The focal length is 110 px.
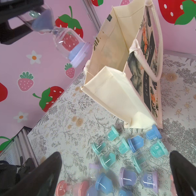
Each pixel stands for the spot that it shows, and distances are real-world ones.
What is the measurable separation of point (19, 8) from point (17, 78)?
22.38 inches

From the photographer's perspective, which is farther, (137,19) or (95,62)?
(137,19)

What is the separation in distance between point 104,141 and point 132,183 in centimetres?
14.9

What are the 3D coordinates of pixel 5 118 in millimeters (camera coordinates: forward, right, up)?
(652, -469, -99)

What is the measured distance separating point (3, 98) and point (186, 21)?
860 millimetres

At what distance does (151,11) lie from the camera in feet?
1.03

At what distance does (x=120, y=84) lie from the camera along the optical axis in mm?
235

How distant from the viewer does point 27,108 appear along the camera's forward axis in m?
0.69

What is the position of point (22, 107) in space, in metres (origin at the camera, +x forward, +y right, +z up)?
(0.675, -0.406, -0.047)

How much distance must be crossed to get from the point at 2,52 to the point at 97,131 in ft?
1.71

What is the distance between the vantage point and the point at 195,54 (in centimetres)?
40.5

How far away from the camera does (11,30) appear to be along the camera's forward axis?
184mm

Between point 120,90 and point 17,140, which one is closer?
point 120,90

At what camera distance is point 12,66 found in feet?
1.90

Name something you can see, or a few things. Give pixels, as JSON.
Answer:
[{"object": "purple hourglass", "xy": [59, 35]}]

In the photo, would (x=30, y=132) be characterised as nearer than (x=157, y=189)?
No

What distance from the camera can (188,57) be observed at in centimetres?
40.6

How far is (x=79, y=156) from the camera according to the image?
44.7 cm
